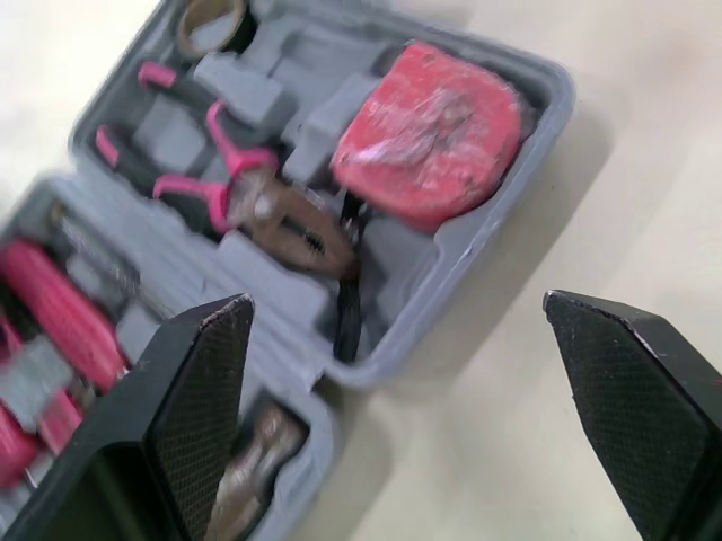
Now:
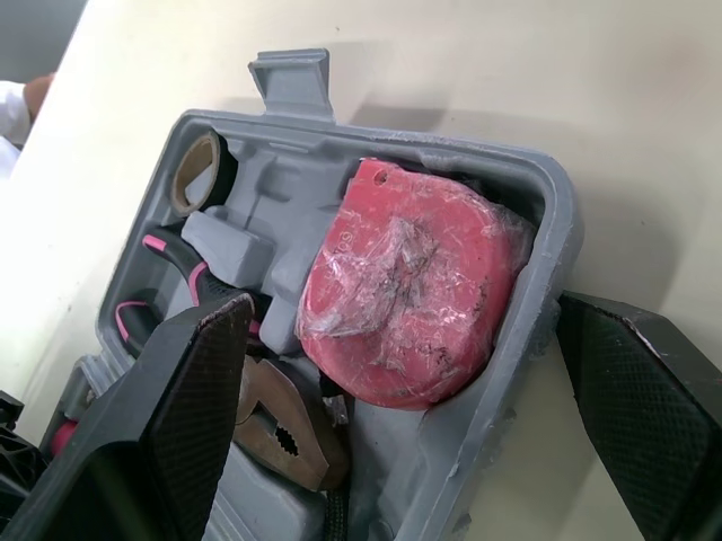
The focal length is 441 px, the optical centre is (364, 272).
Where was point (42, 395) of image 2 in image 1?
out of view
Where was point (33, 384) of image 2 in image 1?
out of view
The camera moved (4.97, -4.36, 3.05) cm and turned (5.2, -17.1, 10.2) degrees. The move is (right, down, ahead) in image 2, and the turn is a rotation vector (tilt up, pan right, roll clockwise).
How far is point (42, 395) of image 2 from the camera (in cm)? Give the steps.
Same point in image 1: out of view, so can't triangulate
Depth ~ 32.1 cm
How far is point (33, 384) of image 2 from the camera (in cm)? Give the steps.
Same point in image 1: out of view, so can't triangulate
Depth ~ 33.9 cm
